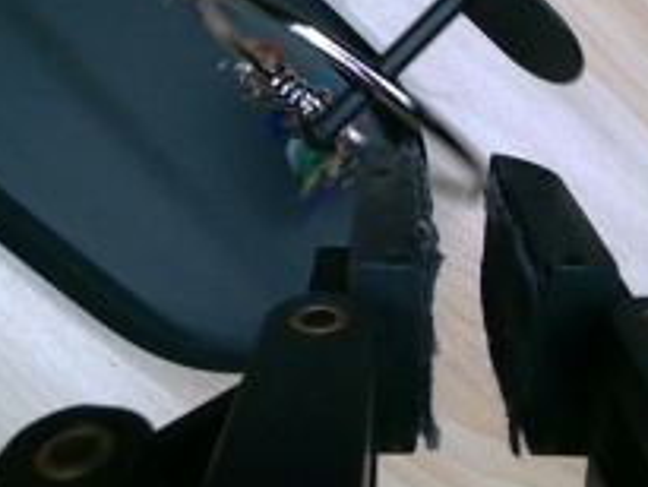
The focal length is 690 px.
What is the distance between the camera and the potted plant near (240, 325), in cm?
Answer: This image doesn't seem to have a potted plant in it.
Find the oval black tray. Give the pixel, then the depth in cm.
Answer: (1, 124), 30.0 cm
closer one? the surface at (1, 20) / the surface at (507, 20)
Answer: the surface at (507, 20)
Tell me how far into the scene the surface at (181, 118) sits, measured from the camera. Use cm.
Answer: 30.2 cm
